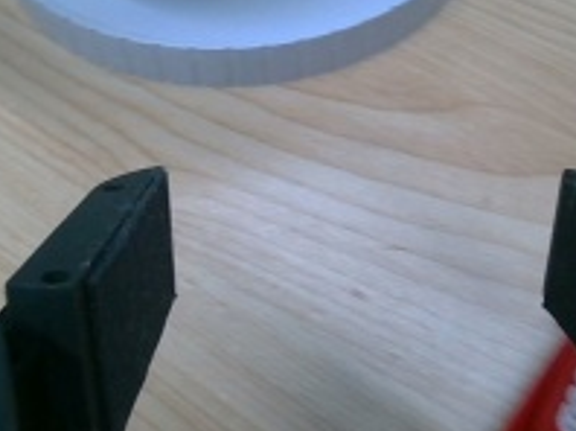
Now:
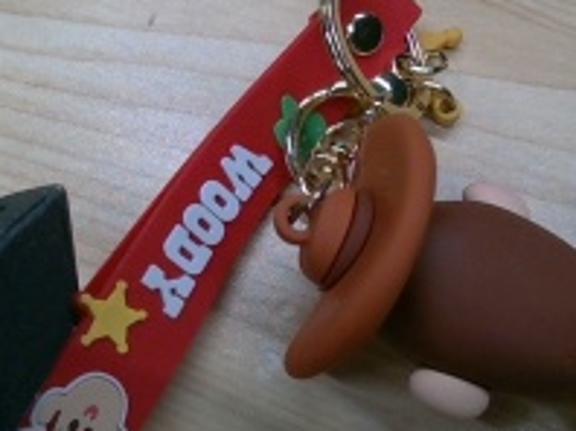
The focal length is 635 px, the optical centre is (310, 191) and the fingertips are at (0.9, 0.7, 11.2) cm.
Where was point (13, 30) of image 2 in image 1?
[372, 194]
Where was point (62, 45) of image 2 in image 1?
[415, 213]
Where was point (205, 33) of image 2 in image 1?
[531, 218]
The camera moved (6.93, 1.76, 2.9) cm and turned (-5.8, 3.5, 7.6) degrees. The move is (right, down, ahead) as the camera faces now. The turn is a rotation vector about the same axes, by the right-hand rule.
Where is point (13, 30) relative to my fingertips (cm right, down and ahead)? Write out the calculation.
Same point in image 1: (372, 194)
Lens distortion: small
Corrected for the turn = (372, 194) rotated by (5.8, -3.5, -7.6) degrees = (329, 124)
Disparity in x = 329 - 13 = 316 px
Pixels from centre = 329 - 310 = 19 px
Depth = (focal length * move right - pixels from centre * move ahead) / disparity = (635 * 6.93 - 19 * 2.9) / 316 = (4400.55 - 55.1) / 316 = 4345.45 / 316 = 13.8 cm
Right of the camera = (x - centre x) * depth / focal length = (13 - 310) * 13.8 / 635 = -6.5 cm
Down from the camera = (y - centre y) * depth / focal length = (30 - 191) * 13.8 / 635 = -3.5 cm
Offset = (right, down, depth) - fingertips = (-6.5, -3.5, 13.8) - (0.9, 0.7, 11.2) = (-7.4, -4.2, 2.6) cm
If I closed now, would that point be between the fingertips? no
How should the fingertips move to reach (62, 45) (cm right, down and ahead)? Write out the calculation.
Same point in image 1: (415, 213)
Lens distortion: small
Corrected for the turn = (415, 213) rotated by (5.8, -3.5, -7.6) degrees = (374, 137)
Disparity in x = 374 - 62 = 312 px
Pixels from centre = 374 - 310 = 64 px
Depth = (focal length * move right - pixels from centre * move ahead) / disparity = (635 * 6.93 - 64 * 2.9) / 312 = (4400.55 - 185.6) / 312 = 4214.95 / 312 = 13.5 cm
Right of the camera = (x - centre x) * depth / focal length = (62 - 310) * 13.5 / 635 = -5.3 cm
Down from the camera = (y - centre y) * depth / focal length = (45 - 191) * 13.5 / 635 = -3.1 cm
Offset = (right, down, depth) - fingertips = (-5.3, -3.1, 13.5) - (0.9, 0.7, 11.2) = (-6.2, -3.8, 2.3) cm
If I closed now, would that point be between the fingertips? no
